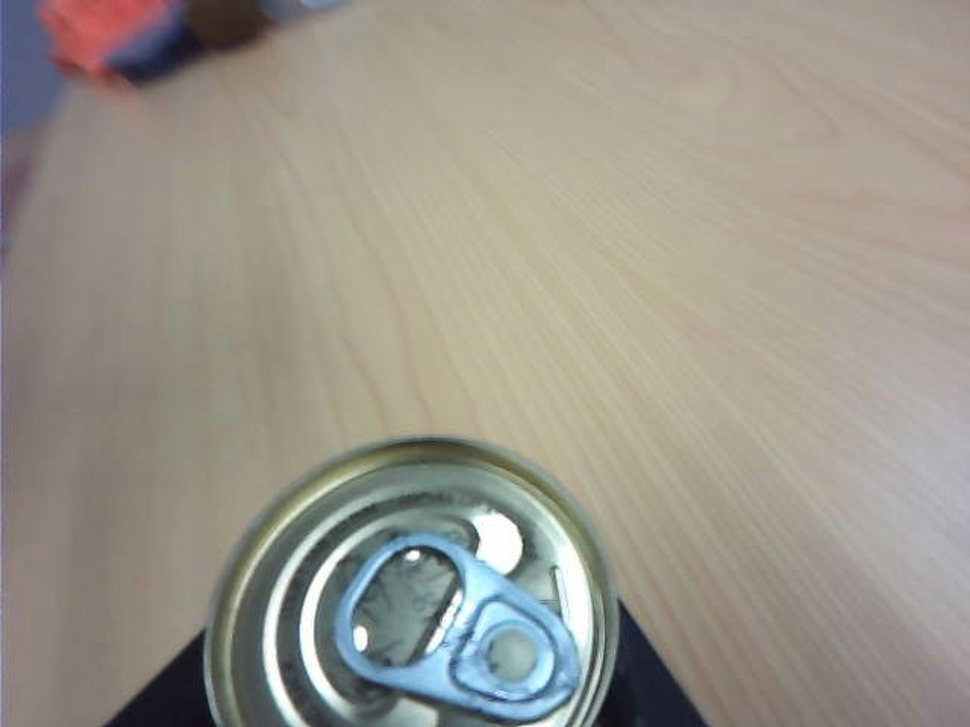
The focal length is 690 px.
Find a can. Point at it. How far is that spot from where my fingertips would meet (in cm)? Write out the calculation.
Where the fingertips would meet: pixel (429, 629), depth ≈ 9.6 cm
Can: pixel (426, 583), depth ≈ 10.3 cm
Forward = object depth - fingertip depth = 10.3 - 9.6 = 0.7 cm
Right of the fingertips ≈ -0.1 cm
Down from the fingertips ≈ -0.4 cm
Distance = sqrt(forward^2 + right^2 + down^2) = sqrt(0.7^2 + (-0.1)^2 + (-0.4)^2) = 0.8 cm
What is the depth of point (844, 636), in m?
0.160
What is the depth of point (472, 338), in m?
0.273
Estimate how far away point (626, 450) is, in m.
0.214
